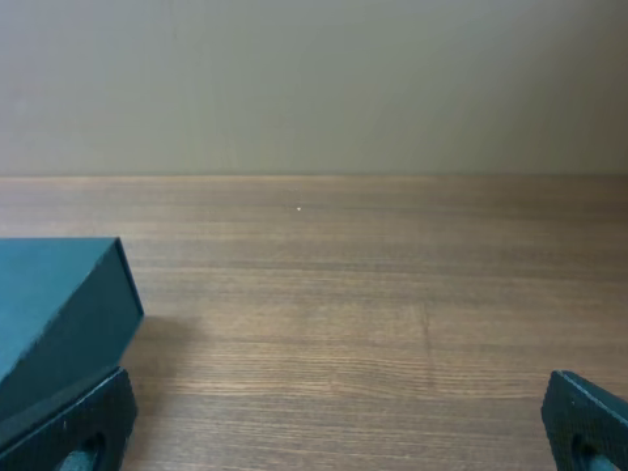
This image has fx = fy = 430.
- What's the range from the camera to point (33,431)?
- 68 mm
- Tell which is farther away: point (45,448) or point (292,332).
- point (292,332)
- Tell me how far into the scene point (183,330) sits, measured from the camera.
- 364 mm
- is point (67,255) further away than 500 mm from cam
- no
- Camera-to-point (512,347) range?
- 331 mm
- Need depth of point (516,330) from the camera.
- 346 mm
